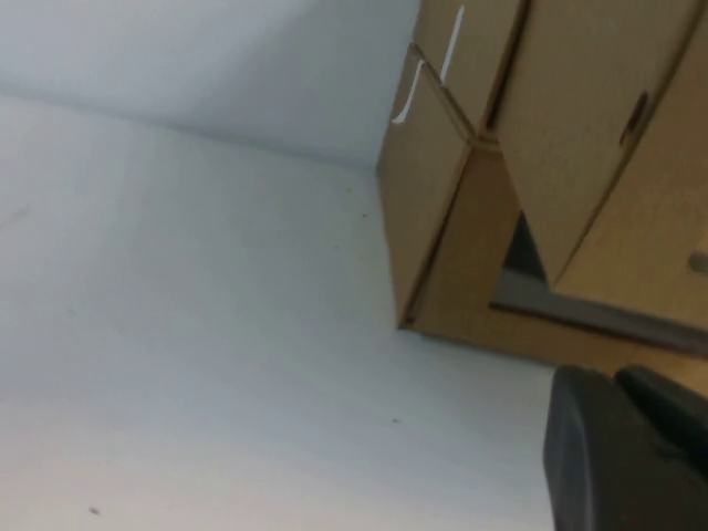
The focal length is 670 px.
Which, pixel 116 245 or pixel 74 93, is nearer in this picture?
pixel 116 245

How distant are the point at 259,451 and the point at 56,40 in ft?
1.39

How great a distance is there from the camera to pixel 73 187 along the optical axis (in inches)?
18.20

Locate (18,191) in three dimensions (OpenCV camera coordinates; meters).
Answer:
(-0.213, -0.053, 0.438)

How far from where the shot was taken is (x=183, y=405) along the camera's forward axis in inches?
12.21

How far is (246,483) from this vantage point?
280 mm

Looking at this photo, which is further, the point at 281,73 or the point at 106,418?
the point at 281,73

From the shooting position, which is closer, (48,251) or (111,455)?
(111,455)

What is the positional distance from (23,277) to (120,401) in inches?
4.22

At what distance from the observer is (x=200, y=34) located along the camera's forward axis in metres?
0.56

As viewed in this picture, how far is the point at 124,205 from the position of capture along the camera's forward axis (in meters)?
0.46

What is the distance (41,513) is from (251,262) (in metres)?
0.23

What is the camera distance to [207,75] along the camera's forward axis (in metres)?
0.58

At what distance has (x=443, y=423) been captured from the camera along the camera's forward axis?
355mm

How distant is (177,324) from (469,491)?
0.567ft

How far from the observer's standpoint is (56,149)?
0.51 metres

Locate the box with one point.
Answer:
[444,199]

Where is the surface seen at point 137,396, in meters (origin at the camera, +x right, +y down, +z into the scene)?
(-0.095, 0.056, 0.307)
